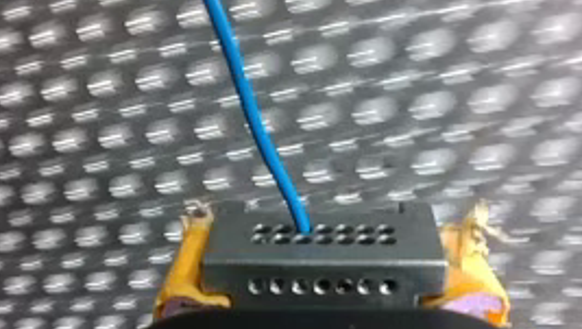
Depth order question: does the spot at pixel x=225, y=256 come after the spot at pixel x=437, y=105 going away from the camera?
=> no
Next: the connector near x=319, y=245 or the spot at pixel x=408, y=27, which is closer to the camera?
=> the connector near x=319, y=245
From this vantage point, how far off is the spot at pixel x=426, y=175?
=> 232 mm
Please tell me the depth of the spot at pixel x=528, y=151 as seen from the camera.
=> 221 mm
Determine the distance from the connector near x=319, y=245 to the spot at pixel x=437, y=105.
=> 119 mm
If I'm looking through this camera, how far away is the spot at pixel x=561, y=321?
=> 233 mm
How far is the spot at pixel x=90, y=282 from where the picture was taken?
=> 280 mm
